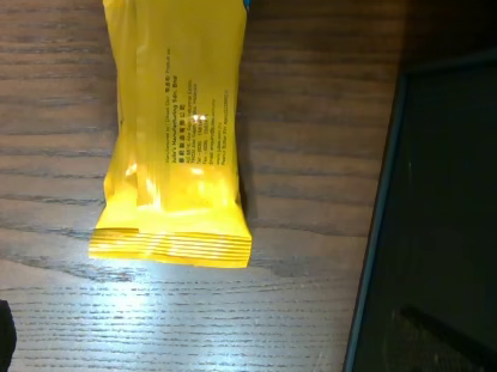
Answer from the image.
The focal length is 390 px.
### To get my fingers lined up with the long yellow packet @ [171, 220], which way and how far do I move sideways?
0.9 centimetres left

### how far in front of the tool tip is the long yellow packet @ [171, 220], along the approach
5.7 centimetres

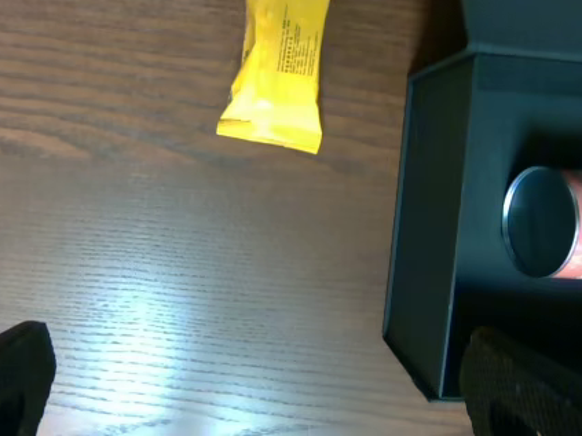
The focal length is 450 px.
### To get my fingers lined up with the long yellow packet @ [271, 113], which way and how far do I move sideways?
1.0 centimetres right

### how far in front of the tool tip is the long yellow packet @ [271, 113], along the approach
19.4 centimetres

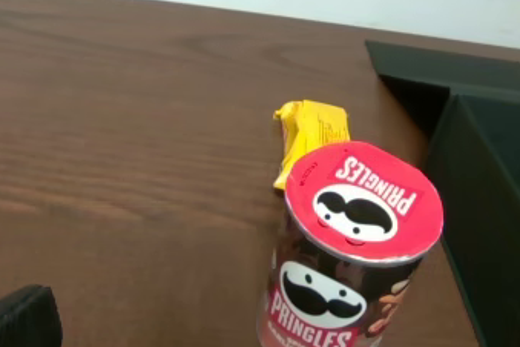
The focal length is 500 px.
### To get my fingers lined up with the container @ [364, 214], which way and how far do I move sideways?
3.4 centimetres right

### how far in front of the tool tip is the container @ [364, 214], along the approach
10.4 centimetres

